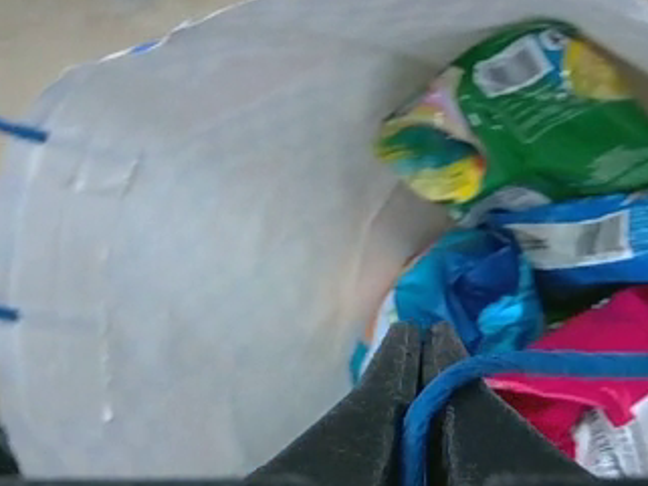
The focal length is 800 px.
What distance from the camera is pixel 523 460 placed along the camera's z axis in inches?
3.14

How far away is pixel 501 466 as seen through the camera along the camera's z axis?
7.9 cm

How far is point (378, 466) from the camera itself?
8.0 cm

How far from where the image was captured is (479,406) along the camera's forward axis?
0.097 meters

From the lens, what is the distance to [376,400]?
10.1 cm
